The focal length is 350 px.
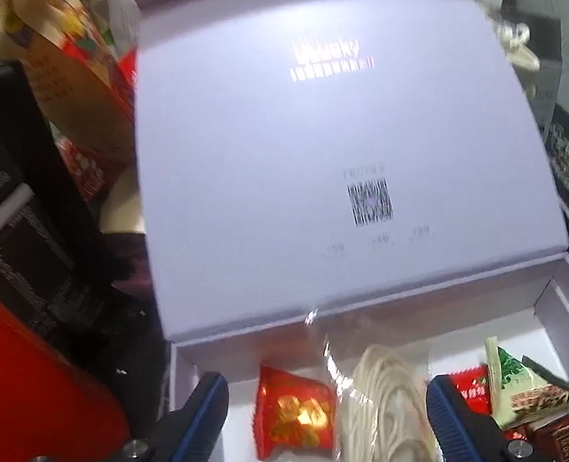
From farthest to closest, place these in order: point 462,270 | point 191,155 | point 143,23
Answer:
point 143,23, point 191,155, point 462,270

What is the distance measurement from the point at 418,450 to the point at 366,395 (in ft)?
0.122

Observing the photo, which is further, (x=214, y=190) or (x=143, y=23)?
(x=143, y=23)

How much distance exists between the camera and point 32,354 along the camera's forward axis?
0.425 ft

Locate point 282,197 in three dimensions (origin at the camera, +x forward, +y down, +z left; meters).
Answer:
(0.164, -0.016, 0.001)

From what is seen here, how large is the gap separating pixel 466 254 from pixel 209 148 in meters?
0.136

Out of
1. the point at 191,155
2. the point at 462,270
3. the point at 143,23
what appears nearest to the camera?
the point at 462,270

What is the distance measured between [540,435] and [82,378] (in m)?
0.254

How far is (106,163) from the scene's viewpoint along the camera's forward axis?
0.805ft

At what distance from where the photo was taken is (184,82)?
7.08 inches

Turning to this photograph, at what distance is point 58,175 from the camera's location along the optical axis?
0.177 metres

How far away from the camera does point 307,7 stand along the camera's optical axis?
181mm

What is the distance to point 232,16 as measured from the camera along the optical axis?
0.185m

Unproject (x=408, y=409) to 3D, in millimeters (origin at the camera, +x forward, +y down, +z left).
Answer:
(141, 82, -57)

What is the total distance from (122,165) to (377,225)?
0.191m

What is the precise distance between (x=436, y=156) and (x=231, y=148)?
0.331ft

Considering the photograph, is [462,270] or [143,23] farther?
[143,23]

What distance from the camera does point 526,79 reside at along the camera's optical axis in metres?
0.191

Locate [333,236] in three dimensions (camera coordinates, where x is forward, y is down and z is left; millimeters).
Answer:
(159, 2, -22)

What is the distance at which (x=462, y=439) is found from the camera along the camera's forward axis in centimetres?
7.0

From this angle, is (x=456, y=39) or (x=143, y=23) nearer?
(x=456, y=39)

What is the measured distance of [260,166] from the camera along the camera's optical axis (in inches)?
6.58

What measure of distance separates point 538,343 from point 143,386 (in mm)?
262
